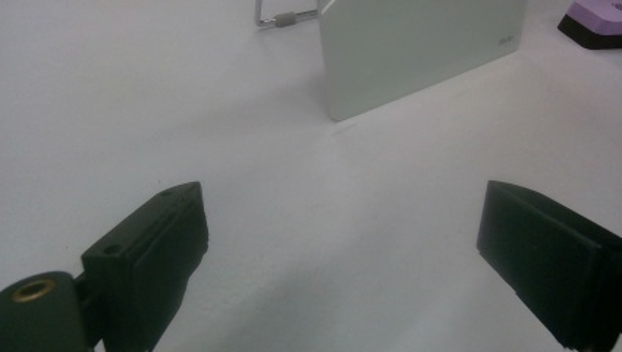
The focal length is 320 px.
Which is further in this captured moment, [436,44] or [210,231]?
[436,44]

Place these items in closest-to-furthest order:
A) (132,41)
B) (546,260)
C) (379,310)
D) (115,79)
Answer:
1. (546,260)
2. (379,310)
3. (115,79)
4. (132,41)

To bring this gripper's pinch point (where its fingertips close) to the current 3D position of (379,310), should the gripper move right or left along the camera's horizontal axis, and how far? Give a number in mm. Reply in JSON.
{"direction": "right", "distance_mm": 20}

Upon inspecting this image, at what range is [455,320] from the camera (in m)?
0.139

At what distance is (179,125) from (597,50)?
1.274 ft

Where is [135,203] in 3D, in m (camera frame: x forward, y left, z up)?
(0.164, 0.091, -0.014)

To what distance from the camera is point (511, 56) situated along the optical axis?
11.39 inches

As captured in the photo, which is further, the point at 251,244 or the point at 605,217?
the point at 605,217

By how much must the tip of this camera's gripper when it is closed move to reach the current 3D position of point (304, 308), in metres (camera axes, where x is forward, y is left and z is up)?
(0.024, 0.013, -0.050)

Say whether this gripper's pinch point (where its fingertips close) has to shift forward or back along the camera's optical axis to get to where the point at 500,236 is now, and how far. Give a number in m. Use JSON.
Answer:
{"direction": "back", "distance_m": 0.031}

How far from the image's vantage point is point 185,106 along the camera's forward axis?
21.4cm

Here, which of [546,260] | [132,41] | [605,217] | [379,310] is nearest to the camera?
[546,260]

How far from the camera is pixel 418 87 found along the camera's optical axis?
0.796ft

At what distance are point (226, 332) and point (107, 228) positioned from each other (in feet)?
0.260

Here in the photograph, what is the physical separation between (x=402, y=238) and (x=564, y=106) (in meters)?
0.192

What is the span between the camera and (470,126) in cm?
22.2

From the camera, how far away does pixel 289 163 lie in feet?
0.620

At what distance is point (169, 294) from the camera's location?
71 mm

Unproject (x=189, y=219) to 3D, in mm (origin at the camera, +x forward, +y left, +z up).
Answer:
(82, 31, -11)

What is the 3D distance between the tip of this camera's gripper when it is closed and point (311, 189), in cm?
6.5

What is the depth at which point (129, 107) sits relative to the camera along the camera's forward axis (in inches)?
8.24

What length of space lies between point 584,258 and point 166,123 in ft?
0.685

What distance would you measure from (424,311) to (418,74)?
170 mm

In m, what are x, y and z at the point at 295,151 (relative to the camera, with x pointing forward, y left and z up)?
(0.195, 0.010, 0.015)

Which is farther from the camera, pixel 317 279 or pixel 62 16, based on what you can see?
pixel 62 16

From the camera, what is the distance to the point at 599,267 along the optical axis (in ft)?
0.192

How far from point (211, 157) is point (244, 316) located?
0.093 meters
